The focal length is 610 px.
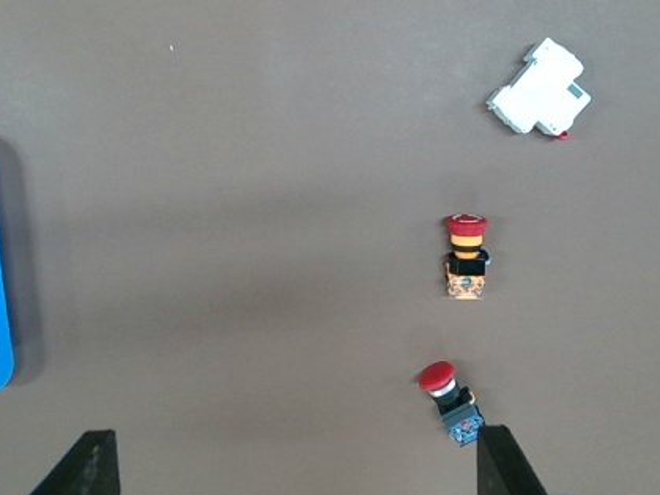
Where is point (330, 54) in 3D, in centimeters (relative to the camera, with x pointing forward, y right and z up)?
(56.9, 0.0, 18.3)

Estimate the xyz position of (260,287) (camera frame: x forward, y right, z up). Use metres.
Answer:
(0.621, -0.070, -0.040)

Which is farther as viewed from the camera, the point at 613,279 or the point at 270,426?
the point at 270,426

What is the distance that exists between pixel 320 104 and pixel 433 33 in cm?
12.5

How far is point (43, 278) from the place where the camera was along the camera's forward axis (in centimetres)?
63.5

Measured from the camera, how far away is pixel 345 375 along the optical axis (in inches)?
25.00

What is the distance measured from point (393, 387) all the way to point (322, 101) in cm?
29.7

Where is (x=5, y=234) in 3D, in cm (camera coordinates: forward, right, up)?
(62.7, -33.3, 1.4)

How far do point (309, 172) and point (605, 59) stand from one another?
0.975 ft

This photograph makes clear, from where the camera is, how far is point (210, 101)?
58.6 cm

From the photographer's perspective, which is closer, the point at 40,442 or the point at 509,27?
the point at 509,27

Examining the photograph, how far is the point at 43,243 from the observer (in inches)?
24.67

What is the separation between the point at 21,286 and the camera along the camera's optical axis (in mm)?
638

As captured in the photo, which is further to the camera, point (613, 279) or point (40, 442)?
point (40, 442)

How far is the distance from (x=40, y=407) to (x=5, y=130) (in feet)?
0.971

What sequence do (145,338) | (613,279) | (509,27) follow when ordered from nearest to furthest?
(509,27)
(613,279)
(145,338)

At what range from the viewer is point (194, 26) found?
57.2cm

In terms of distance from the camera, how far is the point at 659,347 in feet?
1.989

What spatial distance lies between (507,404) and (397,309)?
15.1 cm

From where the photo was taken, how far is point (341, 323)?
0.624m

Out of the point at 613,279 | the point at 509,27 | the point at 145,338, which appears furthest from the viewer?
the point at 145,338

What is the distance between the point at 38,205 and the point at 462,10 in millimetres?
459

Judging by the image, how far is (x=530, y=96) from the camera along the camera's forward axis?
0.532 metres
